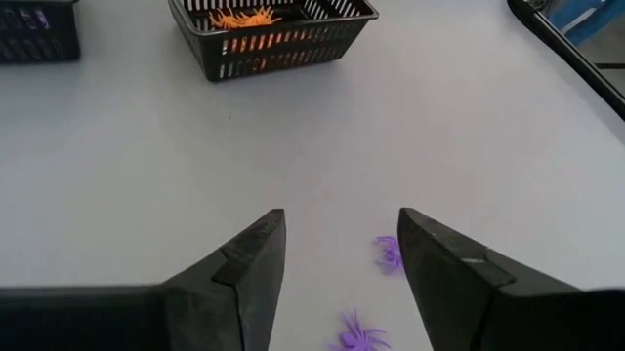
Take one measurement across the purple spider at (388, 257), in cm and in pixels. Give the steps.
True span: about 2.4 cm
Opposite edges: (384, 236), (391, 272)
Span in the image = sqrt((391 - 384)^2 + (272 - 236)^2) = 37 px
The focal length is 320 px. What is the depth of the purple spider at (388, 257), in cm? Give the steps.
Distance from the camera = focal length * true span / span in the image = 320 * 2.4 / 37 = 20.8 cm
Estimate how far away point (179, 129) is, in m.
0.219
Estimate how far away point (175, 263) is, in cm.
17.2
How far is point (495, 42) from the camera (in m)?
0.402
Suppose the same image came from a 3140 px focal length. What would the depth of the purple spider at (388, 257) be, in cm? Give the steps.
Distance from the camera = focal length * true span / span in the image = 3140 * 2.4 / 37 = 203.7 cm
